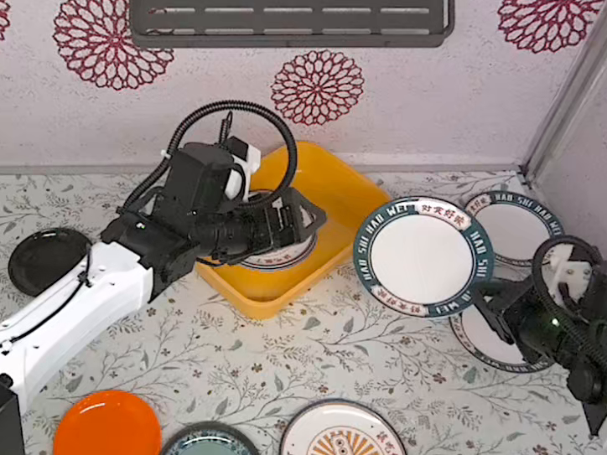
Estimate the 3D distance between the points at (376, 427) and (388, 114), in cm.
60.4
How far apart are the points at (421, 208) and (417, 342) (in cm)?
24.7
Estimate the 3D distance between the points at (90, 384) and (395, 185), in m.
0.688
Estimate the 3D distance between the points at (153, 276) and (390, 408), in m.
0.514
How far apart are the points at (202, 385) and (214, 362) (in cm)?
4.1
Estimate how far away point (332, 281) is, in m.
1.085
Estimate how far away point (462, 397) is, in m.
0.944
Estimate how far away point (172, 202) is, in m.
0.648
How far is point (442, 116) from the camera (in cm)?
120.8
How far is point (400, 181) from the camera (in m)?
1.235
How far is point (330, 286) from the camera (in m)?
1.079
